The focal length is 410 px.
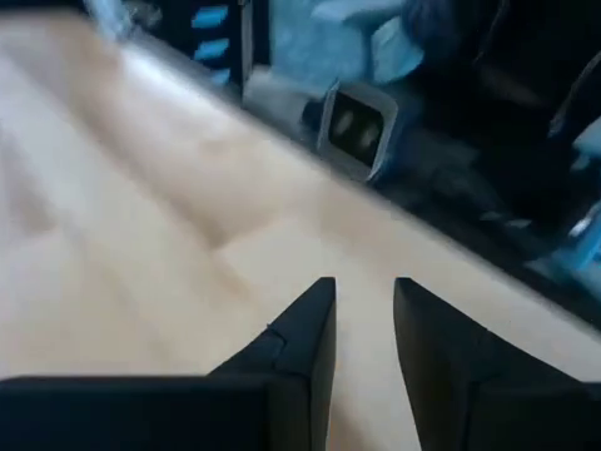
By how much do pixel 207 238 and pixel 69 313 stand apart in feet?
0.207

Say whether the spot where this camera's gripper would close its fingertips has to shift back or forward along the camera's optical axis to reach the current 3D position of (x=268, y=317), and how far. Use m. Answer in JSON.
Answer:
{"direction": "forward", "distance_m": 0.054}

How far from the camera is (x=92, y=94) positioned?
1.036 feet

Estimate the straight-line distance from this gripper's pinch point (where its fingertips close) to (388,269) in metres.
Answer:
0.081

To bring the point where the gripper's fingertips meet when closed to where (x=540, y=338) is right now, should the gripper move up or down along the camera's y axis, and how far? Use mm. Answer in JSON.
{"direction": "down", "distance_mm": 27}

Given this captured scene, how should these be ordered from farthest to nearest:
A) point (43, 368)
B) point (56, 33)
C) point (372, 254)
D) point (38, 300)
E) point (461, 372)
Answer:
point (56, 33) → point (372, 254) → point (38, 300) → point (43, 368) → point (461, 372)

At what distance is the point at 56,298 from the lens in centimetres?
16.4

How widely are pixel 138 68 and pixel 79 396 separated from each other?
384 mm

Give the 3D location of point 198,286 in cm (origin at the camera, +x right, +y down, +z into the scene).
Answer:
(-4.2, 2.5, 17.3)

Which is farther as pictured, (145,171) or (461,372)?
(145,171)

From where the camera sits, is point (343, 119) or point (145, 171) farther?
point (145, 171)

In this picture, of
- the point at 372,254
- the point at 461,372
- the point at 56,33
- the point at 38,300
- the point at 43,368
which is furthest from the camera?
the point at 56,33

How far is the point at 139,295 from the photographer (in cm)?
16.8

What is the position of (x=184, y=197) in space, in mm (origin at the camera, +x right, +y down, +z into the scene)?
(-61, -15, 221)

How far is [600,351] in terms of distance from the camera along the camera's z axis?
0.156 metres

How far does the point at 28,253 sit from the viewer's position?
18.2 cm

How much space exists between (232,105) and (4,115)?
0.481 feet

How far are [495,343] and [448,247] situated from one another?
14.2 centimetres

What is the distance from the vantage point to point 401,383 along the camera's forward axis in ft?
0.466

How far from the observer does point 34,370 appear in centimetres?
14.1

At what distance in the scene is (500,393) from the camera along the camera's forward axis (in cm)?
5.2

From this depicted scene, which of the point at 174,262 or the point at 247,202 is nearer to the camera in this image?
the point at 174,262

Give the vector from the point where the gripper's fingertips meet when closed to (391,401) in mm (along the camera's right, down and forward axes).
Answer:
(12, 41, 29)

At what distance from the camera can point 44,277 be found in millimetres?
173

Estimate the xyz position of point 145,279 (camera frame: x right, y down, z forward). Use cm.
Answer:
(-6.4, 2.3, 17.4)

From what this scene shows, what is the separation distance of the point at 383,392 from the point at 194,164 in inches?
6.72

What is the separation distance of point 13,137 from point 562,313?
0.316m
